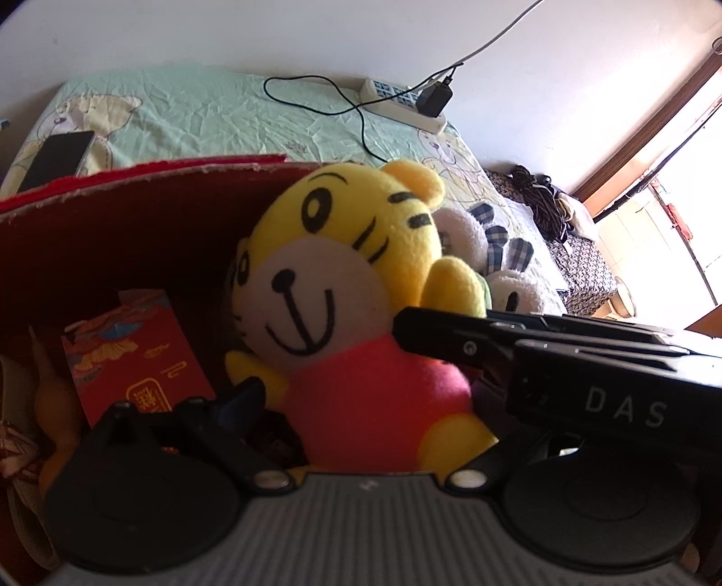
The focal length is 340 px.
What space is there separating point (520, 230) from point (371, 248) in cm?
49.7

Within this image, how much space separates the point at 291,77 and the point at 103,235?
19.73 inches

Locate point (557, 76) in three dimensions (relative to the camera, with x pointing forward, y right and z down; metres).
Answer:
(0.629, 0.481, -0.580)

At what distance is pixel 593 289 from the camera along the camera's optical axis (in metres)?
0.920

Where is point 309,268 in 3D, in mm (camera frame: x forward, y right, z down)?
(137, -26, -13)

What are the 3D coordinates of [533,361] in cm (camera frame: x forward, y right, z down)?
(7.2, 3.8, 1.5)

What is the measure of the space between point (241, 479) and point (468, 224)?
306 millimetres

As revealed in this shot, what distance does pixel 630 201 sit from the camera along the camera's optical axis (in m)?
1.280

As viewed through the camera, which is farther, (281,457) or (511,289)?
(511,289)

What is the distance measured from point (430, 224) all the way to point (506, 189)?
0.907 meters

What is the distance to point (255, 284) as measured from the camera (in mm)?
147

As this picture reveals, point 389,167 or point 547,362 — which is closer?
point 547,362

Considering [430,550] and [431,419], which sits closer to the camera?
[430,550]

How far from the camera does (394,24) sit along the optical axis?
1.453 feet

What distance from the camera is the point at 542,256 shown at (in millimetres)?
782

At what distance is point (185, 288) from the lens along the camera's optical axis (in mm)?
201

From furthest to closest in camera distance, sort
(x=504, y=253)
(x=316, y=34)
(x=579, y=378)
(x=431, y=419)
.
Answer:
1. (x=316, y=34)
2. (x=504, y=253)
3. (x=431, y=419)
4. (x=579, y=378)

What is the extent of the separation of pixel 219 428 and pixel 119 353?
130 millimetres

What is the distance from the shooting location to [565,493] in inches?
1.90

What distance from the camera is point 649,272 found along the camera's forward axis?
188.4 centimetres

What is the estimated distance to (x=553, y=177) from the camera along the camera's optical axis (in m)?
1.074

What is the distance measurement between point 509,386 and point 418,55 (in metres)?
0.663

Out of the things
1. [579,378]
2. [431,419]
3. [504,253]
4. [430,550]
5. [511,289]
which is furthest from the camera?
[504,253]
